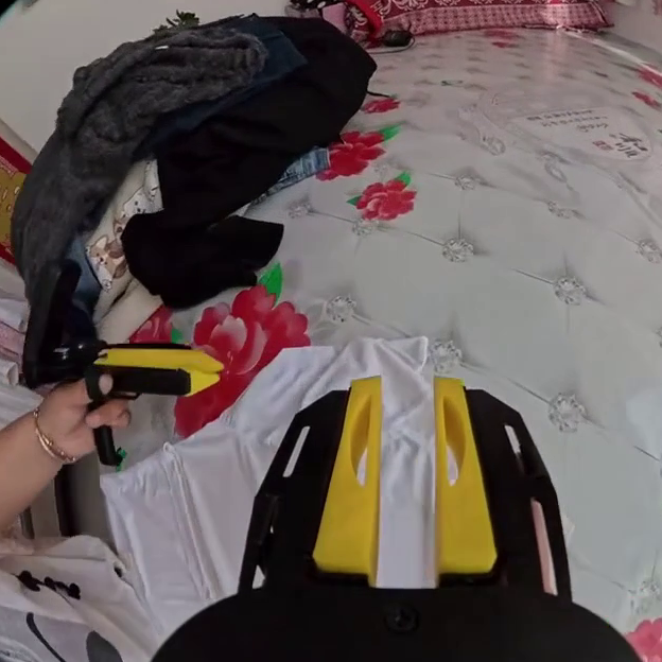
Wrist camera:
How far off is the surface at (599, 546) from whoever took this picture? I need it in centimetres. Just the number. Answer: 12.4
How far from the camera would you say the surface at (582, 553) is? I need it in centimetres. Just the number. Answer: 12.8
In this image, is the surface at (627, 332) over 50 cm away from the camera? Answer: no
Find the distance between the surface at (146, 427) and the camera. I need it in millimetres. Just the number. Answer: 362
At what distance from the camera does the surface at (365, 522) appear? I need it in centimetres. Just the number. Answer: 6.0
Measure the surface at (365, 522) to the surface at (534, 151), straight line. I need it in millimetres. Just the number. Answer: 492
